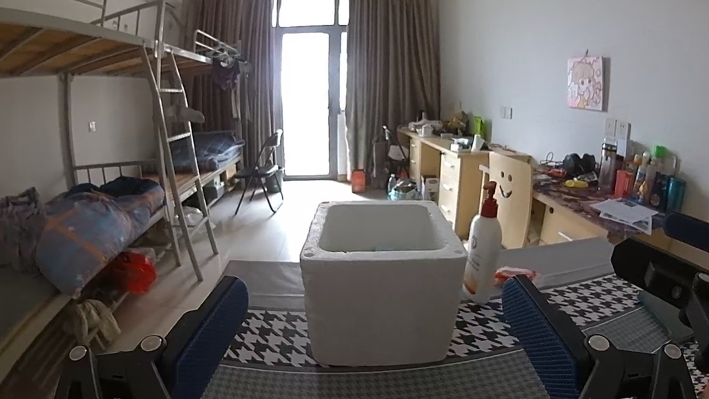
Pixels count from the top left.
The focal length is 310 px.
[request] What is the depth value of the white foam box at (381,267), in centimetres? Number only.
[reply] 29.6
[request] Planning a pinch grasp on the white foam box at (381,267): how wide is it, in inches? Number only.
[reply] 6.5
